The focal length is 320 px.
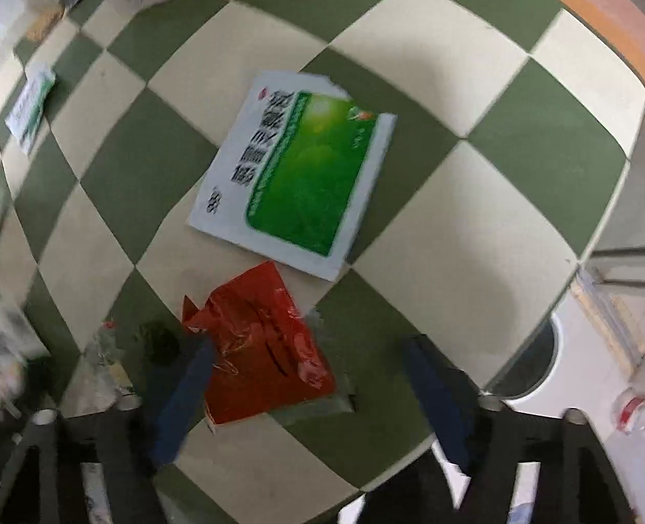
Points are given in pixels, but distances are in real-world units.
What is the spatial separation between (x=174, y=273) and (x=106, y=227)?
53mm

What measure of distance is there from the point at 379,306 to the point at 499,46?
13.8 cm

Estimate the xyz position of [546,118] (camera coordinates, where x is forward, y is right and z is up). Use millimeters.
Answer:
(109, 103, 64)

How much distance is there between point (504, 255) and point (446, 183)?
0.037 meters

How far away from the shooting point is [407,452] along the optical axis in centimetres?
11.7

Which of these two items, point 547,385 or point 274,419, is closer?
point 274,419

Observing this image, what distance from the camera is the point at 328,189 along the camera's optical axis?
0.127 m

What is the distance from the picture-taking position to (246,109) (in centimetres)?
13.1

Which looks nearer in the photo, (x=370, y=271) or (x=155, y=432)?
(x=155, y=432)

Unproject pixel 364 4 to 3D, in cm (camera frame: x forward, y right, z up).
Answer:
(12.2, 2.3, 12.9)

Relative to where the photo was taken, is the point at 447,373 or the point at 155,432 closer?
the point at 155,432

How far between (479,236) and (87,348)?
0.210 m

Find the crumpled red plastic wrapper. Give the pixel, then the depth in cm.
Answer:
(259, 343), 12.8 cm

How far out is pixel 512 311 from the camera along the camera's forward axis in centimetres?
11.2

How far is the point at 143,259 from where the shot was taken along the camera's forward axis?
0.454ft

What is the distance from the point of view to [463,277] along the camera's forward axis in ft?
0.378

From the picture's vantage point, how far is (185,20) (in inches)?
5.33

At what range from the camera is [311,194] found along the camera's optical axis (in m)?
0.128
